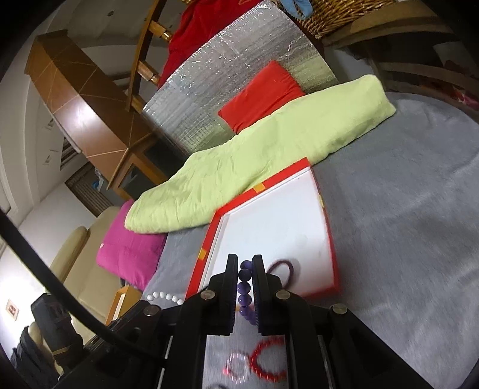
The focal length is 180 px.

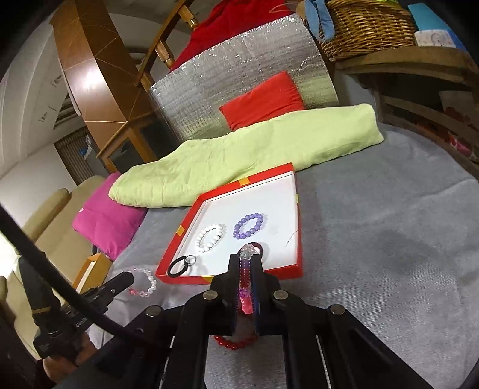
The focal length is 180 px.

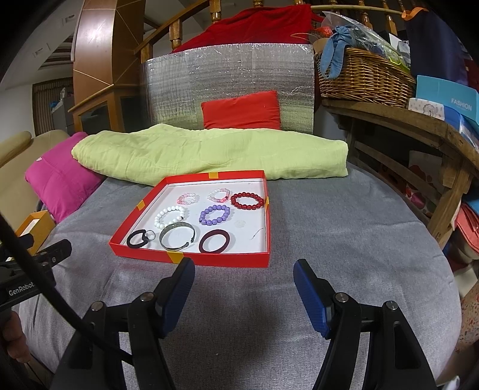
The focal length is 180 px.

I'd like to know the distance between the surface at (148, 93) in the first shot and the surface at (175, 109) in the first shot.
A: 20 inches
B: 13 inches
B: 13 inches
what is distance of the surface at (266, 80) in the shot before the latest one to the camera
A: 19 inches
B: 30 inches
B: 30 inches
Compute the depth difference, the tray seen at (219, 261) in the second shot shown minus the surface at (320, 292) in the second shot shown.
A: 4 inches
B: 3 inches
A: 4 inches
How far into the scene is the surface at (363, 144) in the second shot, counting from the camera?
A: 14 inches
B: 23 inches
A: 14 inches
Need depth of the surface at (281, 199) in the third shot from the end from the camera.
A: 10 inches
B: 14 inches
B: 14 inches
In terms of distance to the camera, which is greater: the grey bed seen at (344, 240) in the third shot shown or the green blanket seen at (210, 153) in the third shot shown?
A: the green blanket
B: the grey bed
A: the green blanket
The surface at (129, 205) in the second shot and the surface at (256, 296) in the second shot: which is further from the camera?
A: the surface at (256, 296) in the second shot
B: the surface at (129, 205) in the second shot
B: the surface at (129, 205) in the second shot
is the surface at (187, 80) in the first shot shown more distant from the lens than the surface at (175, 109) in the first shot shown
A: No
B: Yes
A: No
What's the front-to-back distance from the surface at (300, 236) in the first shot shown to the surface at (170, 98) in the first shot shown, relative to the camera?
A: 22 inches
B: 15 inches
A: 22 inches
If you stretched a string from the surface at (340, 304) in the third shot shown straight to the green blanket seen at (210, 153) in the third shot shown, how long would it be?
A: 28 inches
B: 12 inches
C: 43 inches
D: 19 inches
D: 19 inches
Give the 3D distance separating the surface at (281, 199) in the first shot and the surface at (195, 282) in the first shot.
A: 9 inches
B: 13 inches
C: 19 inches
A: 9 inches
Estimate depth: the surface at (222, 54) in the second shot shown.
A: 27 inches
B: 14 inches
A: 27 inches
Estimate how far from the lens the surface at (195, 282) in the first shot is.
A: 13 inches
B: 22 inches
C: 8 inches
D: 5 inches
A: 13 inches
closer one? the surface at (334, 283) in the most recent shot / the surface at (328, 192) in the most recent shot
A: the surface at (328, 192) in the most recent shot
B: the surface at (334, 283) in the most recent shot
B: the surface at (334, 283) in the most recent shot
